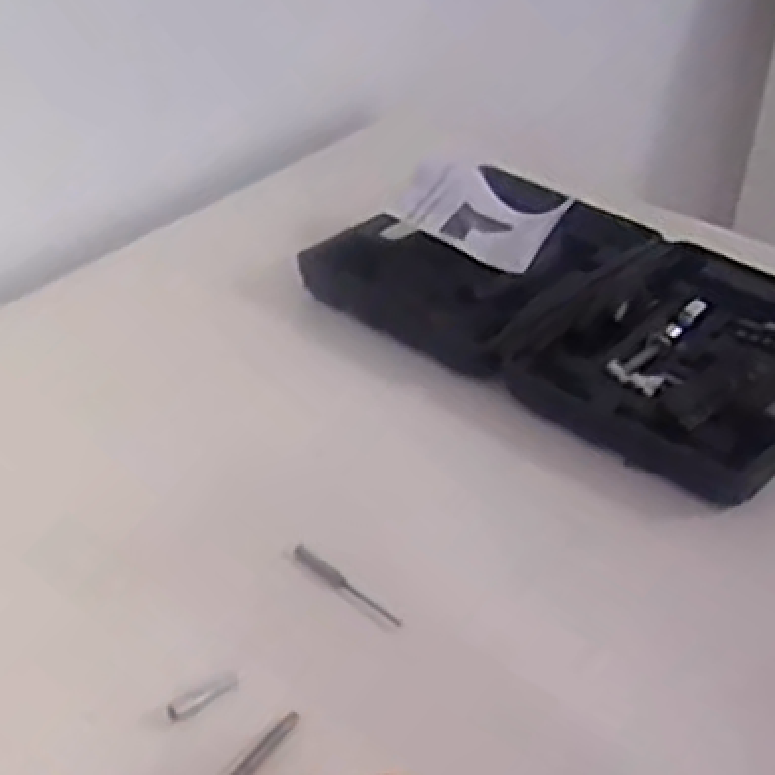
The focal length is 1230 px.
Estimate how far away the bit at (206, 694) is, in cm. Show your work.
Opposite edges: (167, 716), (235, 675)
Actual size ≈ 3.6 cm
Apparent size = √((235 − 167)² + (716 − 675)²) = 79 px
Distance from the camera = focal length × actual size ÷ apparent size = 1230 × 3.6 ÷ 79 = 56.1 cm
